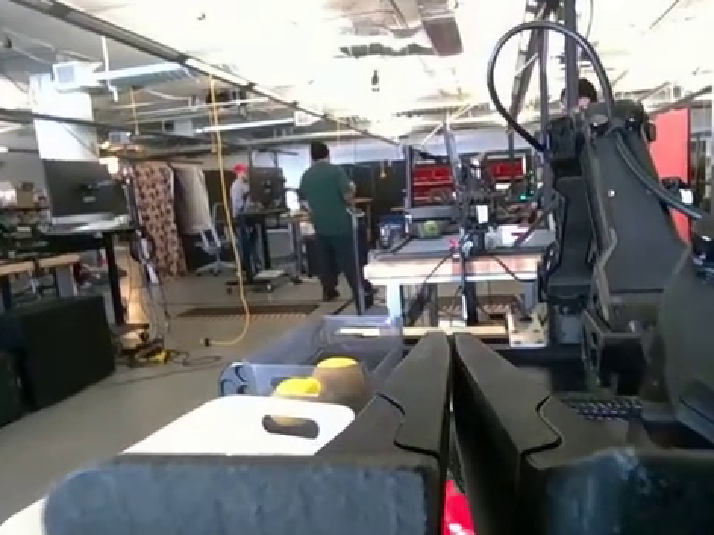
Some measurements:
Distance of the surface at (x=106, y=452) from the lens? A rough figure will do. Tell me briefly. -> Maybe 2.5 m.
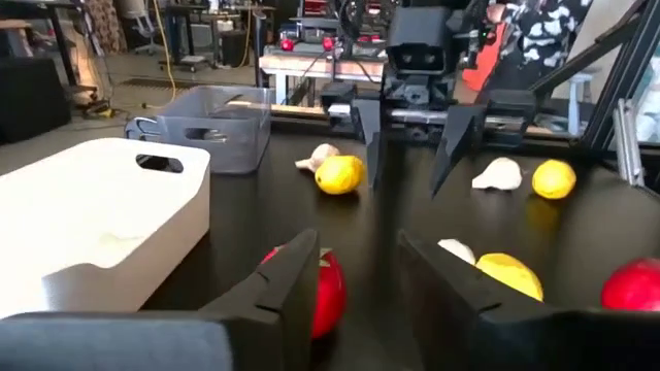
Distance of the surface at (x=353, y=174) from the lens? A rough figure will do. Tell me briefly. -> Maybe 0.4 m.
